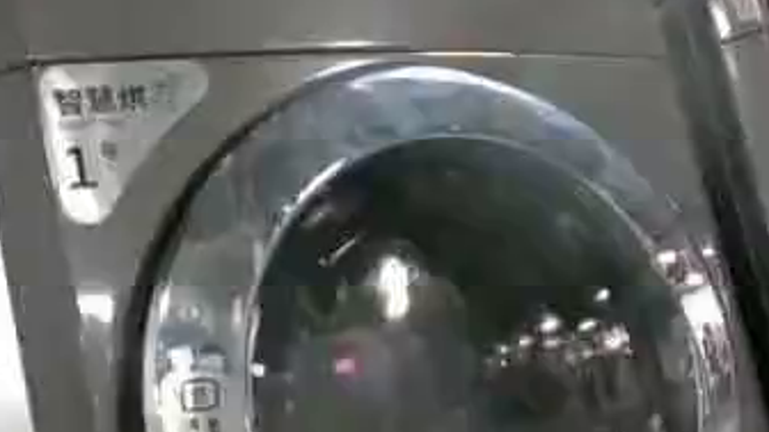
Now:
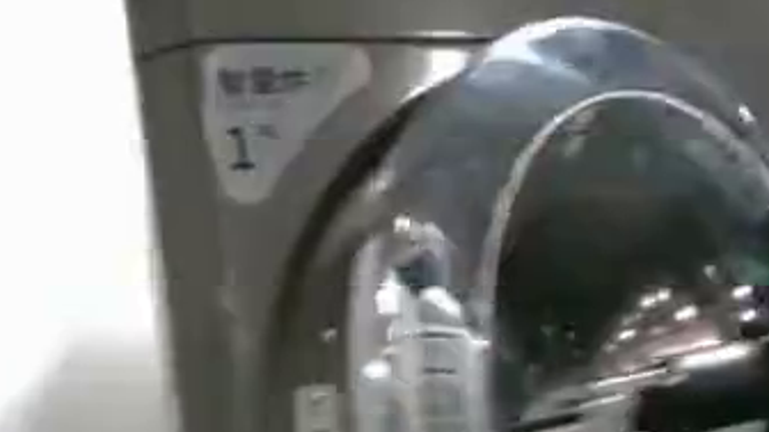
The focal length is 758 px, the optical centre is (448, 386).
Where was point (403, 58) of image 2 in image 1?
[245, 72]
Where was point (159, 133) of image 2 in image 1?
out of view
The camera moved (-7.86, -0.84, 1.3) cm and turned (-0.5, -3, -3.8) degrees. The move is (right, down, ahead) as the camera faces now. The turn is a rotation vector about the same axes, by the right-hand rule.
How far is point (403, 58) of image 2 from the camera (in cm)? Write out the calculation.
Same point in image 1: (245, 72)
Lens distortion: small
Without the rotation = (245, 72) rotated by (0.5, 3, 3.8) degrees = (307, 57)
Parallax in x = 307 − 403 = -96 px
Pixels from centre = 307 − 448 = -141 px
Depth = (focal length × move right − pixels from centre × move ahead) ÷ parallax = (758 × (-7.86) − (-141) × 1.3) ÷ (-96) = (-5957.88 − (-183.3)) ÷ (-96) = -5774.58 ÷ (-96) = 60.2 cm
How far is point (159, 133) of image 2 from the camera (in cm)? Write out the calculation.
Same point in image 1: out of view, so can't triangulate
Depth ≈ 58.0 cm
